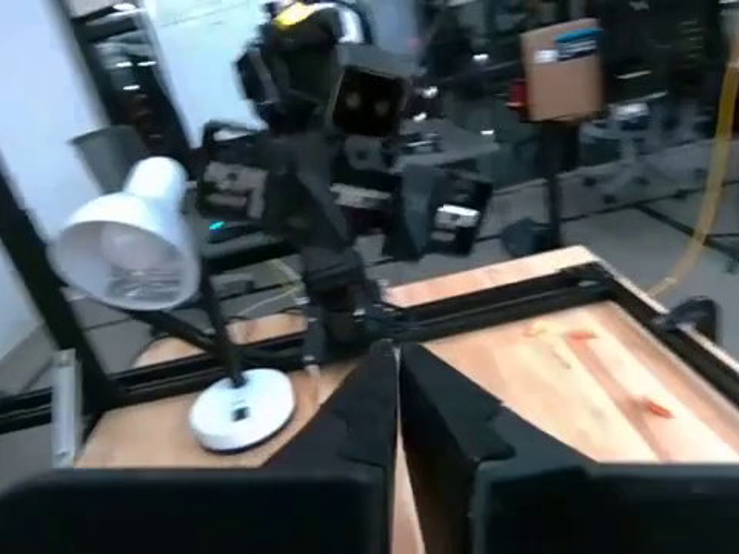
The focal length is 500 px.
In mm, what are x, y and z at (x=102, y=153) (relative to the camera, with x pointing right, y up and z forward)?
(-1387, 643, 2529)

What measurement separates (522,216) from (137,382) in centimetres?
274.1

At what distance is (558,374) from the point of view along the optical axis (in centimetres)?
57.3

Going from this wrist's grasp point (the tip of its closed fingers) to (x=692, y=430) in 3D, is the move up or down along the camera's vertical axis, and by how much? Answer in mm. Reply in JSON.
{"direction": "down", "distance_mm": 123}

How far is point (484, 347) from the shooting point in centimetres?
64.9

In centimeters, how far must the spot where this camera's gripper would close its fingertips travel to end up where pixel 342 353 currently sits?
57.9

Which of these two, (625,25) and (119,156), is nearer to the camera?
(625,25)

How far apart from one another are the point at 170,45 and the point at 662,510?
3.20 m

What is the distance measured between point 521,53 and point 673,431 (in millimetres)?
2009

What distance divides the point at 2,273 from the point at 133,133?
41.33 inches

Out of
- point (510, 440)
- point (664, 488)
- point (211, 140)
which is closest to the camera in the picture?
point (664, 488)

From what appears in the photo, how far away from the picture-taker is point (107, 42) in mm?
3064

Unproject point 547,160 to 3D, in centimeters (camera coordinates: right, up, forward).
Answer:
(87.3, 57.2, 247.4)

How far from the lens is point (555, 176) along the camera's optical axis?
98.89 inches

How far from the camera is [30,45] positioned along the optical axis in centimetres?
275.0

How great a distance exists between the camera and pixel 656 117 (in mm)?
2771

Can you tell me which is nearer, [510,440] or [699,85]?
[510,440]

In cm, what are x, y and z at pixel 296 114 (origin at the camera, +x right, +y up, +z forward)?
(-5.2, 11.5, 35.2)

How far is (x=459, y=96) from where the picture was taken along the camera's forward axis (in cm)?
337.5

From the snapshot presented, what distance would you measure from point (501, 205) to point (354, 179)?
3.18 meters

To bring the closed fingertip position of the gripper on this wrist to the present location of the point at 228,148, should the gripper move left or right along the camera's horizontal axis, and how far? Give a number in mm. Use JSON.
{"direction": "left", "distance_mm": 89}

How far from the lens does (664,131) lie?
291.1 cm

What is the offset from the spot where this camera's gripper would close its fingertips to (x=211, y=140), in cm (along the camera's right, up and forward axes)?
(-9.8, 9.6, 17.2)

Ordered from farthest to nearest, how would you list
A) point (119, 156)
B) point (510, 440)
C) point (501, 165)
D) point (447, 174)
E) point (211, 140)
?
1. point (501, 165)
2. point (119, 156)
3. point (447, 174)
4. point (211, 140)
5. point (510, 440)

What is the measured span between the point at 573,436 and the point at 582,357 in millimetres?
128

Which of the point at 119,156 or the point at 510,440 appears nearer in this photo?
the point at 510,440

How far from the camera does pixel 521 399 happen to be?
0.55 m
